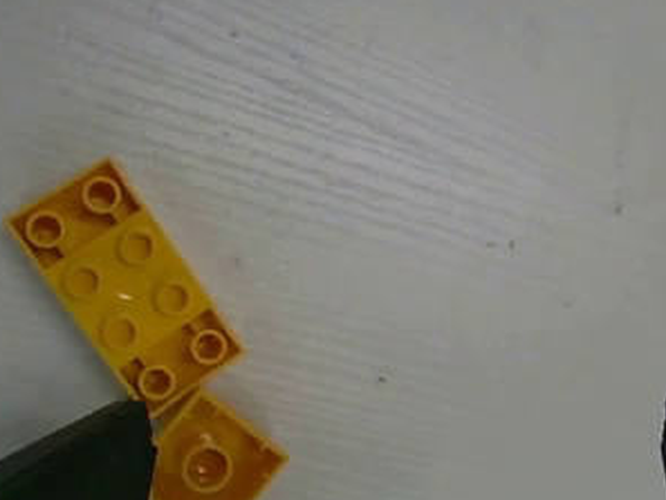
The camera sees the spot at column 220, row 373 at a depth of 261 mm.
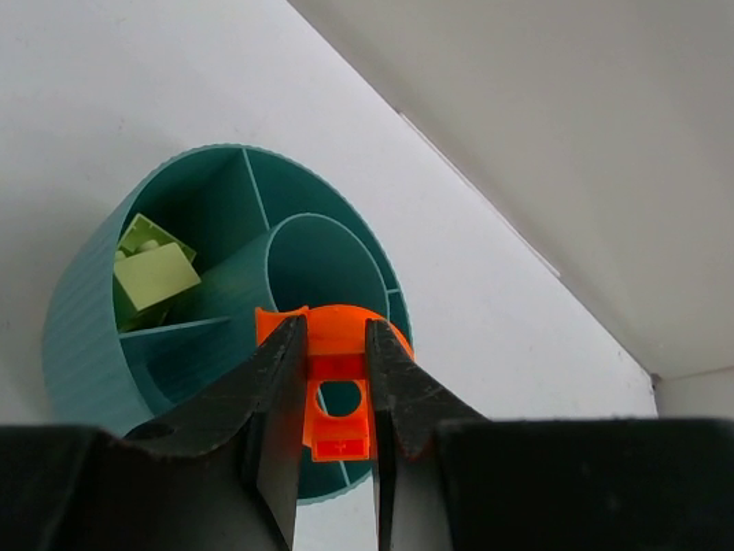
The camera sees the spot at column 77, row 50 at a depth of 299 mm.
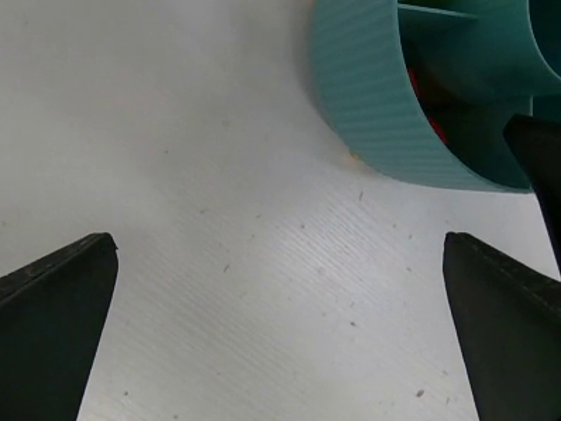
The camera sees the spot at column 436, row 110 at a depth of 282 mm.
